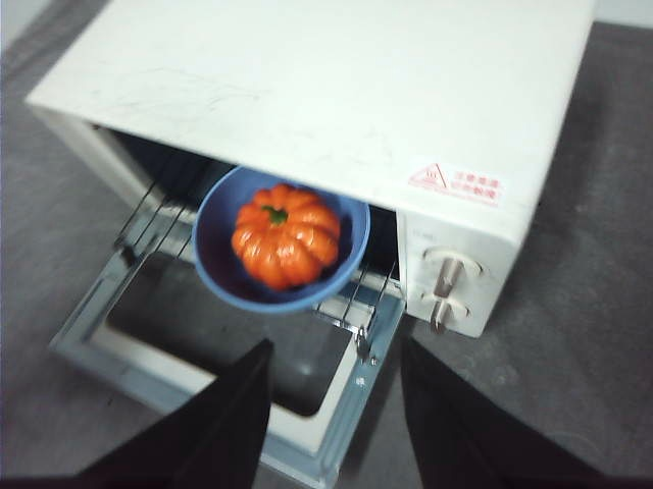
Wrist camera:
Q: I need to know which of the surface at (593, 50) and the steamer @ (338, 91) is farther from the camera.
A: surface at (593, 50)
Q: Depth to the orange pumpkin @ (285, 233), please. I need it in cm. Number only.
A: 32.4
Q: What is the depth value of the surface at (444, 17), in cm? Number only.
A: 30.4
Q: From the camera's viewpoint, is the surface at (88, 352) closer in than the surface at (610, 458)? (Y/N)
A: N
